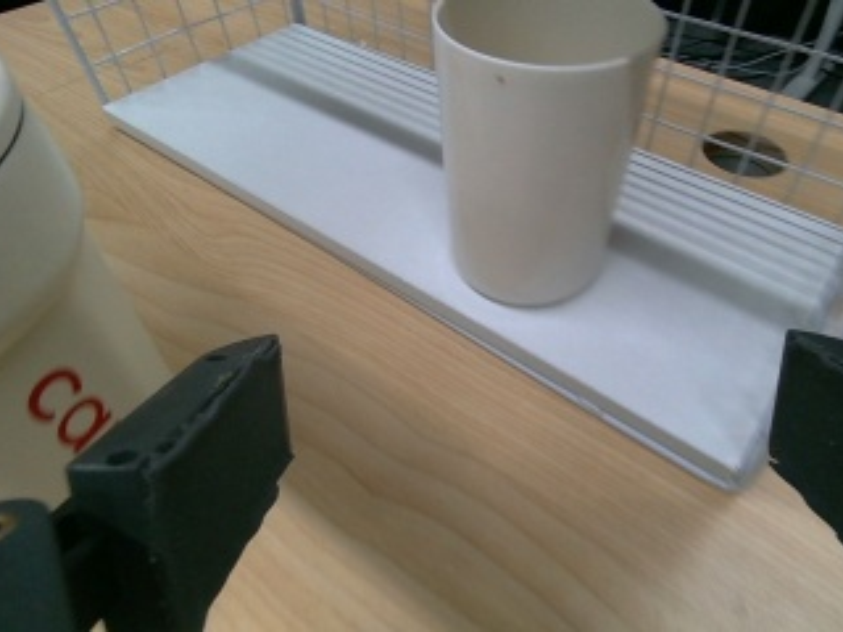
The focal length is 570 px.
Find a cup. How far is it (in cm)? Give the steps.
Position in the image: (515, 233)
Endpoints: (443, 152), (628, 152)
Apparent size = 628 − 443 = 185 px
Real size ≈ 6.2 cm
Distance = focal length × real size ÷ apparent size = 570 × 6.2 ÷ 185 = 19.1 cm
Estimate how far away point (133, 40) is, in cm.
43.5
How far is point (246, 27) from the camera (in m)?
0.448
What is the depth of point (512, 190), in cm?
18.8
